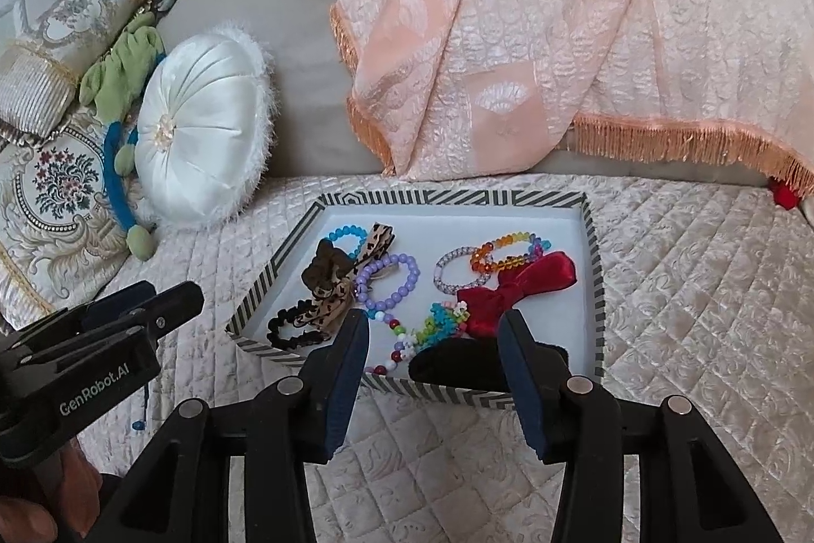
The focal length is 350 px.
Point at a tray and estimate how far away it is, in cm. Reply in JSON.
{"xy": [429, 221], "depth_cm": 41.0}
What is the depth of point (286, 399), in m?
0.07
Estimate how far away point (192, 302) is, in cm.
14.8
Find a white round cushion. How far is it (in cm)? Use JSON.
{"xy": [204, 121], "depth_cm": 45.4}
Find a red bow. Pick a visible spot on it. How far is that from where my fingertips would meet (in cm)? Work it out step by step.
Where the fingertips would meet: pixel (431, 326), depth ~ 12.9 cm
Red bow: pixel (551, 272), depth ~ 27.8 cm
Forward = object depth - fingertip depth = 27.8 - 12.9 = 14.9 cm
Right of the fingertips ~ 10.3 cm
Down from the fingertips ~ -0.2 cm
Straight-line distance = sqrt(forward**2 + right**2 + down**2) = sqrt(14.9**2 + 10.3**2 + (-0.2)**2) = 18.1 cm
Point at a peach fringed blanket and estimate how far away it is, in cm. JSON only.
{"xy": [623, 0], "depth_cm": 28.8}
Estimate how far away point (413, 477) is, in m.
0.20
